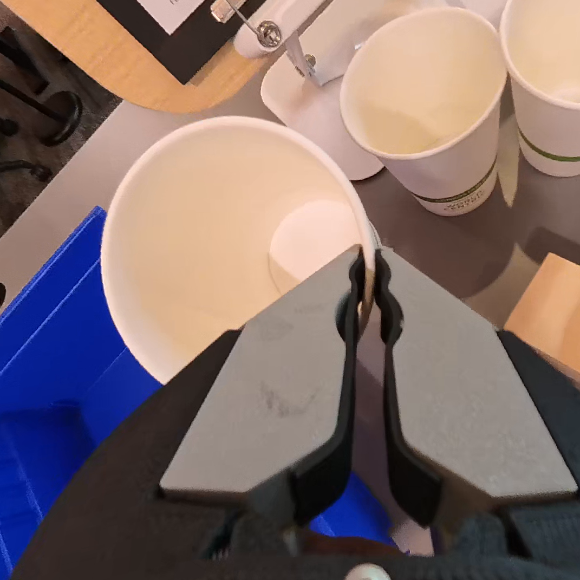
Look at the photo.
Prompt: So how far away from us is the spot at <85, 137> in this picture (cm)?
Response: About 189 cm.

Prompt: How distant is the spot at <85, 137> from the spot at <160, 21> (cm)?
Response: About 187 cm.

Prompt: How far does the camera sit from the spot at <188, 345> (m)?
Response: About 0.16 m.

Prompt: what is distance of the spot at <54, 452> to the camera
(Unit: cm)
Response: About 41 cm.

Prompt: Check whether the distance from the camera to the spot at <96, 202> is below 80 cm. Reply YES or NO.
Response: YES.

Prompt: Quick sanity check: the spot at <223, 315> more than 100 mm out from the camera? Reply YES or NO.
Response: YES.

